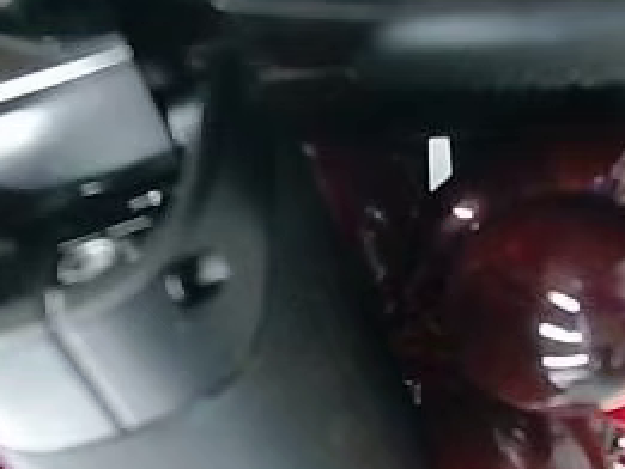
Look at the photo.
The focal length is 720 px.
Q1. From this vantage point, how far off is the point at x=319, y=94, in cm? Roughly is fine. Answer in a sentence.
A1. The image puts the point at x=319, y=94 at a depth of 7 centimeters.

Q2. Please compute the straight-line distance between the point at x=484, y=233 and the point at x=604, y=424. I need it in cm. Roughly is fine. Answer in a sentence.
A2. The straight-line distance between the point at x=484, y=233 and the point at x=604, y=424 is 3 centimeters.

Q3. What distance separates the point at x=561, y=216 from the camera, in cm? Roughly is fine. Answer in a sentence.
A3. The depth of the point at x=561, y=216 is 7 centimeters.

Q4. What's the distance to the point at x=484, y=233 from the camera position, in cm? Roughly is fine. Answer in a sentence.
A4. Along the camera's viewing axis, the point at x=484, y=233 is 7 centimeters out.

